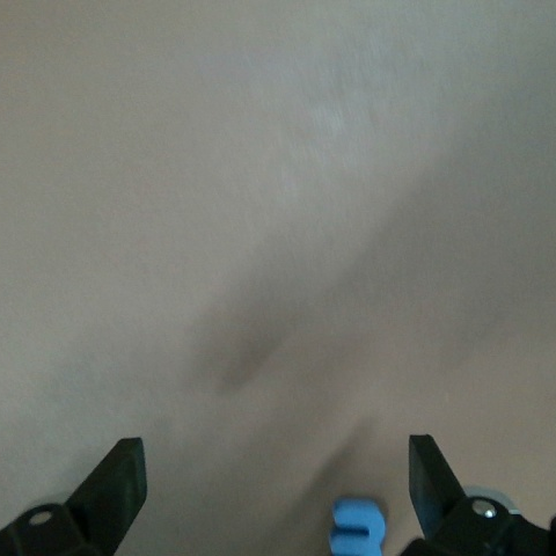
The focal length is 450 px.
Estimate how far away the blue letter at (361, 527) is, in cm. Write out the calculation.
Actual span ≈ 2.4 cm
Opposite edges: (334, 527), (385, 527)
Span in the image = 385 - 334 = 51 px
Depth = focal length · actual span / span in the image = 450 · 2.4 / 51 = 21.2 cm
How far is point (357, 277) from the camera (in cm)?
20.5
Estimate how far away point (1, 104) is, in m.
0.189
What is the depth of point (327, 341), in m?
0.205
